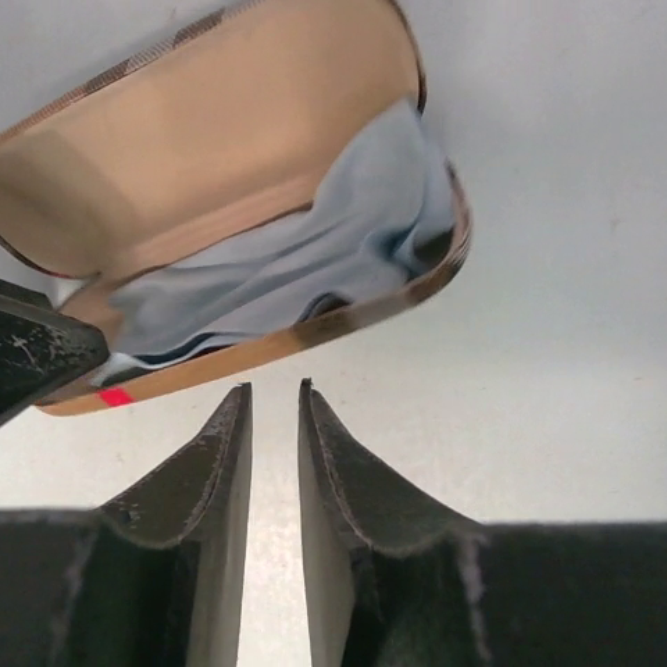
**Question:** What lateral offset do the fingertips have to make up to be aligned with the pale blue cloth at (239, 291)? Answer in a sentence.
**Answer:** The horizontal offset in the image from the tool tip to the pale blue cloth is 1.1 cm to the left.

**Question:** What lateral offset do the fingertips have to make up to be aligned with the case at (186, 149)? Answer in a sentence.
**Answer:** The horizontal offset in the image from the tool tip to the case is 2.8 cm to the left.

**Question:** How far does the TCP still need to travel forward to reach the level of the pale blue cloth? Answer in a sentence.
**Answer:** The axial distance from the jaws to the pale blue cloth is 4.9 cm.

**Question:** How far must you still advance to be level with the case? Answer in a sentence.
**Answer:** The forward distance from the fingertips along the approach axis to the case is 8.7 cm.

